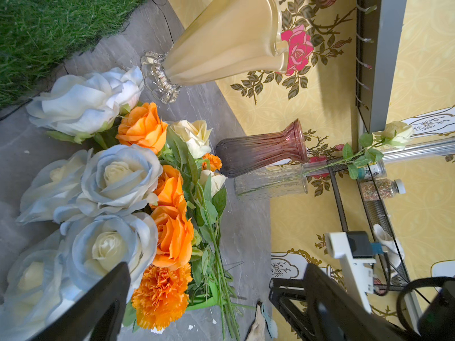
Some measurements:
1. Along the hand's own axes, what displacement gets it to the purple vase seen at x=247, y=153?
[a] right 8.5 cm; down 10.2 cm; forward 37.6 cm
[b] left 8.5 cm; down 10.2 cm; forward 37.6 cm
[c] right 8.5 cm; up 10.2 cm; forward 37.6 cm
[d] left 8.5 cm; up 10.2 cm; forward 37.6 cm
[a]
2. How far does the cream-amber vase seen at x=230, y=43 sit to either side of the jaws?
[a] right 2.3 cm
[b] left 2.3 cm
[a]
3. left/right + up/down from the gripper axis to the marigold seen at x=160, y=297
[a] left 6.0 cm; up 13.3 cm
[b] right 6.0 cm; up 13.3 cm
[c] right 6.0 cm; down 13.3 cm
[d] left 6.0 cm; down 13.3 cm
[d]
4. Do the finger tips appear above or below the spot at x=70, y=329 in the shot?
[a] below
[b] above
[b]
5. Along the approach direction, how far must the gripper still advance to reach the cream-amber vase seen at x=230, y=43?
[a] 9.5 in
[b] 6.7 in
[a]
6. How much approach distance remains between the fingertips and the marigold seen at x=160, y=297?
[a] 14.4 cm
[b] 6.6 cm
[b]
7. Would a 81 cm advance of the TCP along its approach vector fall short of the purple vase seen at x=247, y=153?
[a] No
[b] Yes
[a]
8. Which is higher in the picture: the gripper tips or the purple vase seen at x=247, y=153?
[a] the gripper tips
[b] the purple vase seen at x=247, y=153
[b]
